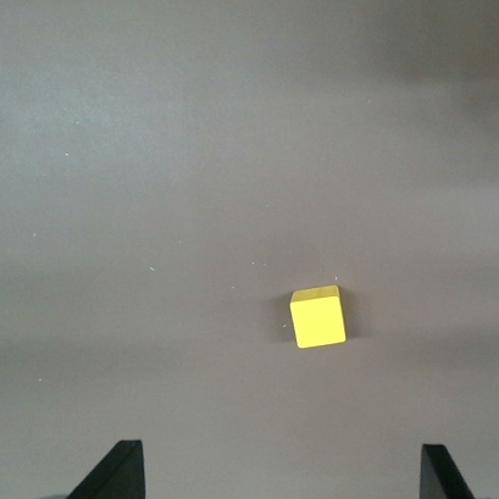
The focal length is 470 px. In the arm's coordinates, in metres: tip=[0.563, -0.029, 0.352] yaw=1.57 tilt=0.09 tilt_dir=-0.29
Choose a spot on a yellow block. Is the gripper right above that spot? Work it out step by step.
Yellow block: pixel (316, 306)
Spot straight below the gripper: (312, 272)
Error right in the image ≈ 0.005 m
Error up in the image ≈ -0.025 m
Image right, in the arm's axes = (cos(yaw), sin(yaw)) = (cos(1.57), sin(1.57)) = (0.001, 1.000)
Image up, in the arm's axes = (-sin(yaw), cos(yaw)) = (-1.000, 0.001)
Move = error right * image right + error up * image up = 0.005 * (0.001, 1.000) + (-0.025) * (-1.000, 0.001) = (0.025, 0.005) m
Goal = tip + move = (0.563, -0.029) + (0.025, 0.005) = (0.588, -0.024) m
Distance to move = sqrt(0.025^2 + 0.005^2) = 0.025 m
Lined up (within 0.02 m)? 0.025 >= 0.02, so no
